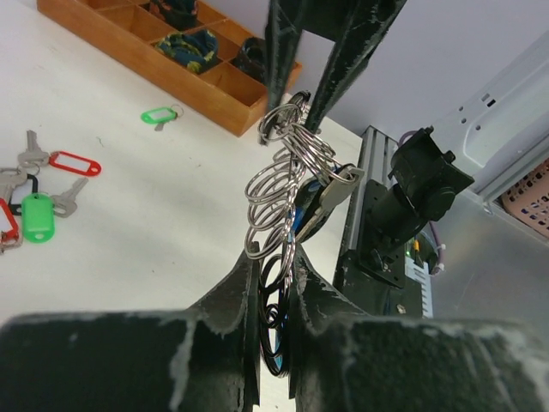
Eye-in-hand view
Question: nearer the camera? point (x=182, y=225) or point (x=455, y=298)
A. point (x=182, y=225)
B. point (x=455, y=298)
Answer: A

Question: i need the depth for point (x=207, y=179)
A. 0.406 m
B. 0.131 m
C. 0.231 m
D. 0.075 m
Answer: A

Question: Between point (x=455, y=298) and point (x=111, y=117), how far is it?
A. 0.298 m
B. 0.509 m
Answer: B

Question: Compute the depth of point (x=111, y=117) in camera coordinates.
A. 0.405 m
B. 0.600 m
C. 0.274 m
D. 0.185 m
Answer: A

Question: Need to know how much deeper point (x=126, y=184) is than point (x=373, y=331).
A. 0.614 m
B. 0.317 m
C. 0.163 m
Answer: B

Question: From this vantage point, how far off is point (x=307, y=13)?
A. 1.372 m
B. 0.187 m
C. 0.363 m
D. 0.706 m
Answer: B

